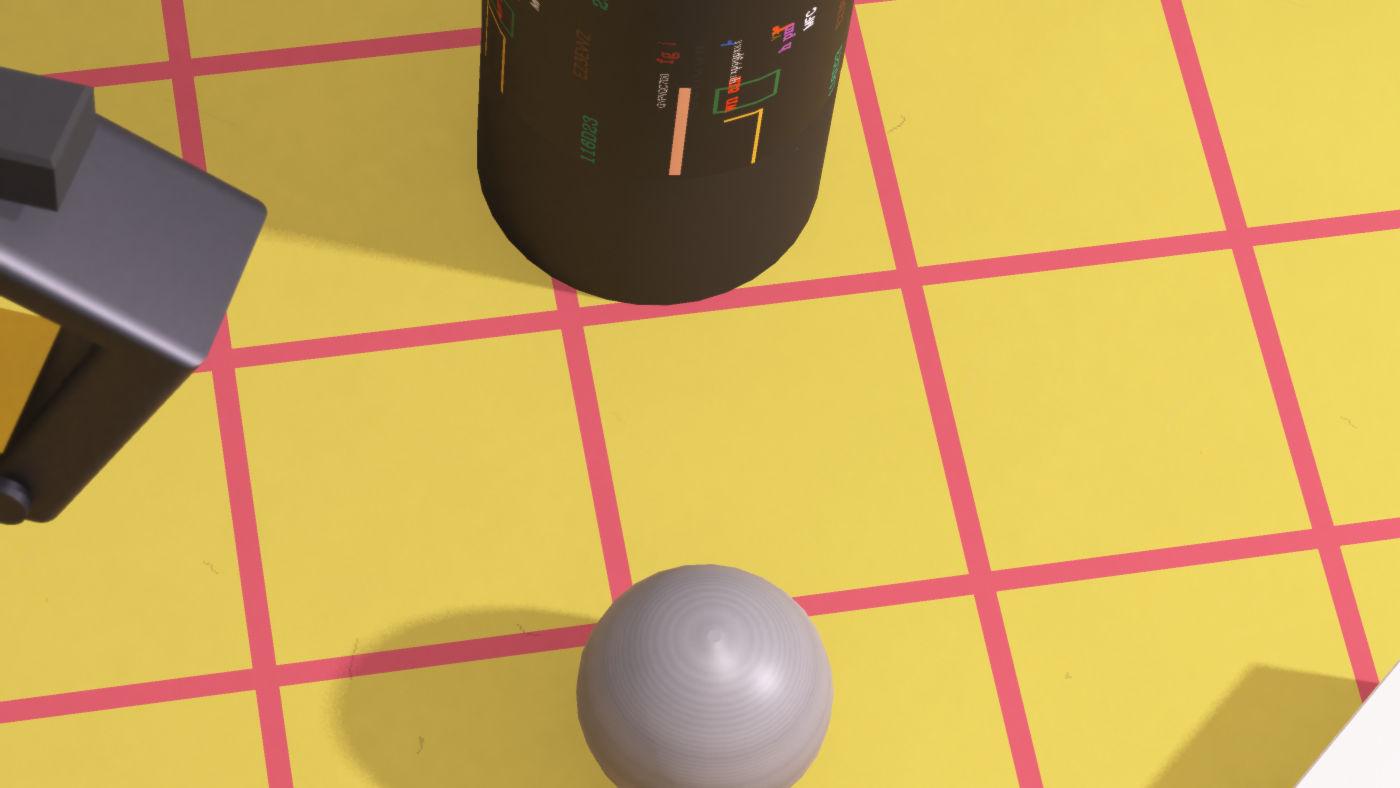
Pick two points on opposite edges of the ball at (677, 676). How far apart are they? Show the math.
True size ≈ 3.9 cm
Edge pixels: (578, 676), (831, 676)
Size in the image = 831 − 578 = 253 px
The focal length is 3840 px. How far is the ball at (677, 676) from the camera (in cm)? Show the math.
Distance from the camera = focal length × true size ÷ size in the image = 3840 × 3.9 ÷ 253 = 59.2 cm
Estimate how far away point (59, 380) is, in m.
0.32
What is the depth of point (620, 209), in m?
0.63
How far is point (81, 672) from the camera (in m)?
0.61
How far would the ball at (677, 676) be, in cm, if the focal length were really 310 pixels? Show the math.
Distance from the camera = focal length × true size ÷ size in the image = 310 × 3.9 ÷ 253 = 4.8 cm
